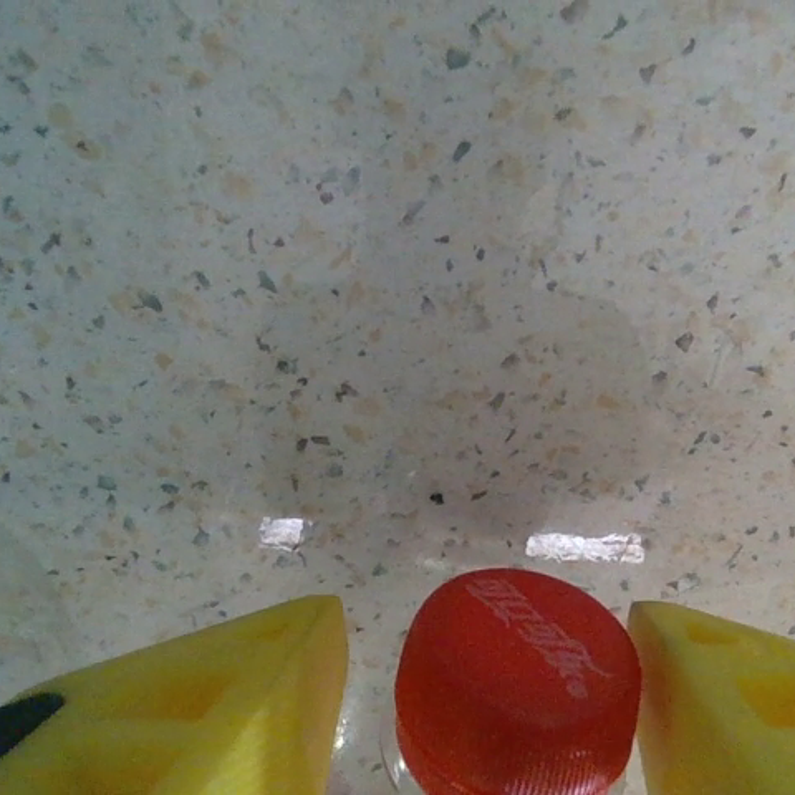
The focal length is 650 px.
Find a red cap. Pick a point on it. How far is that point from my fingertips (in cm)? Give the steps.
Where the fingertips would meet: at (484, 633), depth ≈ 9.3 cm
Red cap: at (517, 686), depth ≈ 7.2 cm
Ahead = object depth - fingertip depth = 7.2 - 9.3 = -2.1 cm
Right of the fingertips ≈ 0.3 cm
Down from the fingertips ≈ -0.2 cm
Straight-line distance = √(ahead² + right² + down²) = √((-2.1)² + 0.3² + (-0.2)²) = 2.1 cm
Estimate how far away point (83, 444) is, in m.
0.100
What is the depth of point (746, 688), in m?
0.067
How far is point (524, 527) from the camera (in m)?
0.110
